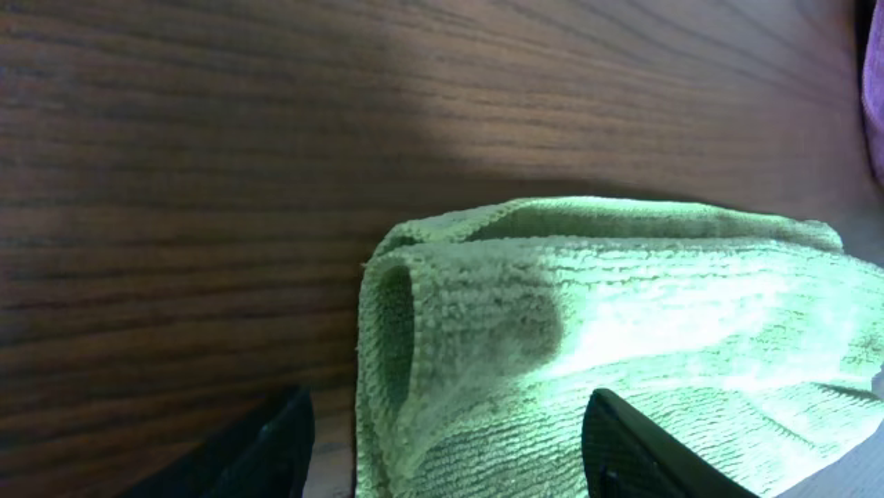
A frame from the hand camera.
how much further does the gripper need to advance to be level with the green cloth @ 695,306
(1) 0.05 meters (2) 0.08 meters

1

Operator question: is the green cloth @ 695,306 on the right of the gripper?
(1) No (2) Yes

2

